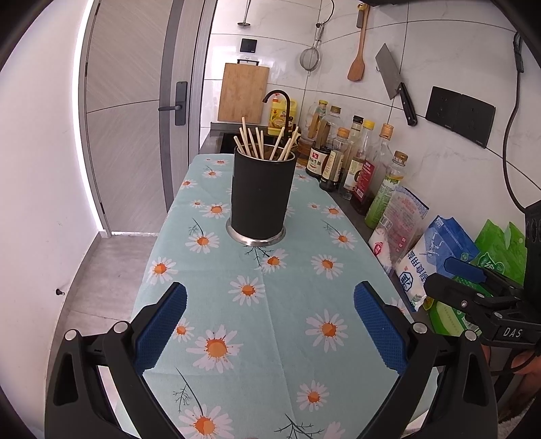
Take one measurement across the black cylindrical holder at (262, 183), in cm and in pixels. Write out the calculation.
Real size ≈ 9.9 cm
Edge pixels: (231, 193), (288, 199)
Apparent size = √((288 - 231)² + (199 - 193)²) = 57 px
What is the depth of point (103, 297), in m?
1.002
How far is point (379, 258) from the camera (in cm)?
38.8
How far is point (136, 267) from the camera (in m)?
1.266
